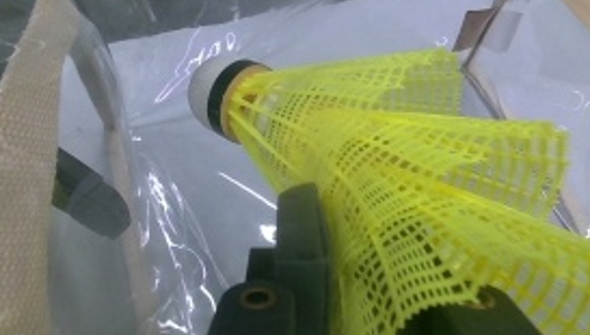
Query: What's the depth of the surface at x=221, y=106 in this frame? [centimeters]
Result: approximately 17cm
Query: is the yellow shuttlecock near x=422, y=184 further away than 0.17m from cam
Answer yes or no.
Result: no
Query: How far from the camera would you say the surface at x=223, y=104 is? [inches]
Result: approximately 6in
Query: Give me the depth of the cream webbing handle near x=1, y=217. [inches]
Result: approximately 5in
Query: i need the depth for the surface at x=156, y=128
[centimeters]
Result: approximately 29cm
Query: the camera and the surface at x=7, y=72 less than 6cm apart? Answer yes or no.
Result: no
